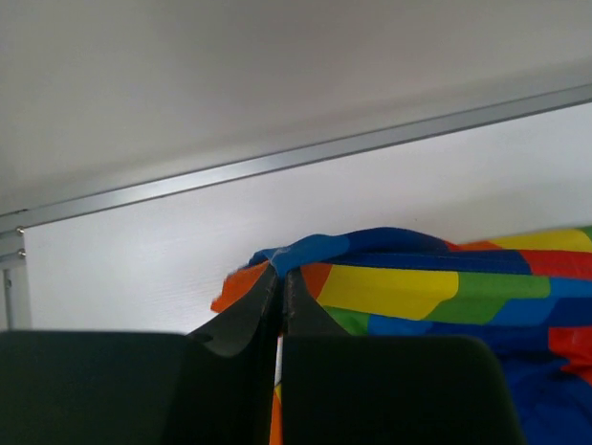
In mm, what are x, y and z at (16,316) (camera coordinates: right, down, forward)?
(-330, 111, 440)

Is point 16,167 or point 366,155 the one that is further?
point 366,155

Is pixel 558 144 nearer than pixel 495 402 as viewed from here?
No

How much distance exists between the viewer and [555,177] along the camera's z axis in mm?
500

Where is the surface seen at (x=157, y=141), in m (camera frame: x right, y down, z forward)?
(-0.145, -0.085, 0.393)

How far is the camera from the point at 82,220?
18.33 inches

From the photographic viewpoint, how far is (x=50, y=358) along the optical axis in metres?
0.033

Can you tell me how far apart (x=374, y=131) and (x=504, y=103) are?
19.5 centimetres

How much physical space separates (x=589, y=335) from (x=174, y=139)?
51.7cm

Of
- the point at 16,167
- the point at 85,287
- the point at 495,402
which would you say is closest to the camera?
the point at 495,402

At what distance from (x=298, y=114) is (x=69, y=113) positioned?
21.9 centimetres

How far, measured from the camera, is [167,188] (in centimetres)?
47.7

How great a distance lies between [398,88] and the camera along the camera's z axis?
0.419 meters

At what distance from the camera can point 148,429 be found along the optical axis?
2.9cm

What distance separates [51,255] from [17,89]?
0.813ft

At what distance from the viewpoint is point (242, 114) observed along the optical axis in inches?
15.19

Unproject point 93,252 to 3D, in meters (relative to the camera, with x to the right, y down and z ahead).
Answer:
(-0.247, 0.036, 0.456)

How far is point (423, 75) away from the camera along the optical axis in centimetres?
40.4

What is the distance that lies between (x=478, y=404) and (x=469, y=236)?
0.490 meters

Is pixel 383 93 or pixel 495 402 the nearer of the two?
pixel 495 402

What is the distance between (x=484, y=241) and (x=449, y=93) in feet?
0.628

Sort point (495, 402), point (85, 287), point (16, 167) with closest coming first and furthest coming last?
1. point (495, 402)
2. point (16, 167)
3. point (85, 287)

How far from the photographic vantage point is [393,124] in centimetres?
50.7
